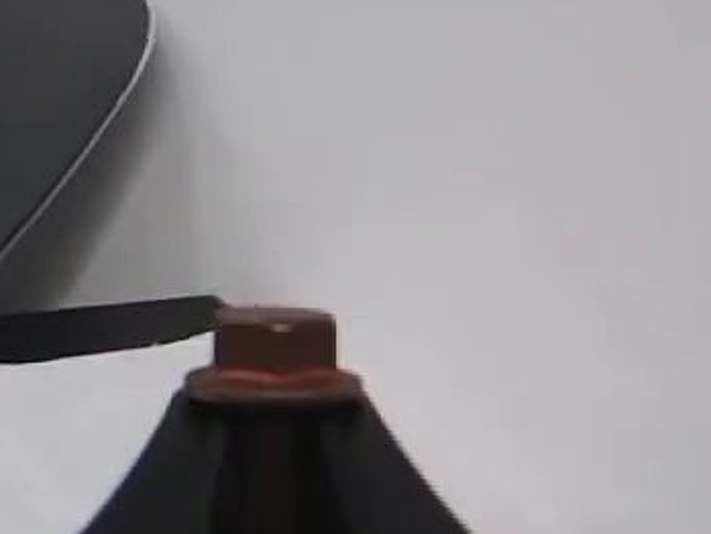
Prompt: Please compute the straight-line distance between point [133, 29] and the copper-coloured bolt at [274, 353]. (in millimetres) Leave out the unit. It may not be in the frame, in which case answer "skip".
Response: 895

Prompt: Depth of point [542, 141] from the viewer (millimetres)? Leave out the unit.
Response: 797

